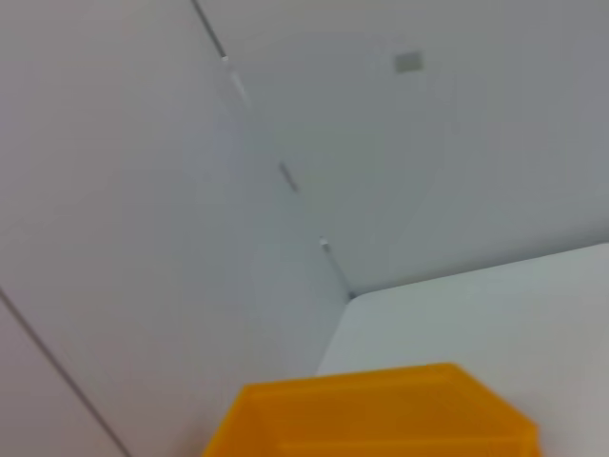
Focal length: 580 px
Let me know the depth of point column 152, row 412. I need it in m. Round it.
about 0.46 metres
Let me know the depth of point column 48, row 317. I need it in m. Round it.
about 0.41 metres
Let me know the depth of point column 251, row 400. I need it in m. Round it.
about 0.46 metres
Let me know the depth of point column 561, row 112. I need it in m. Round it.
about 0.59 metres
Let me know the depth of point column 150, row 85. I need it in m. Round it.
about 0.56 metres
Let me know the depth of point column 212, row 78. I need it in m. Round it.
about 0.66 metres
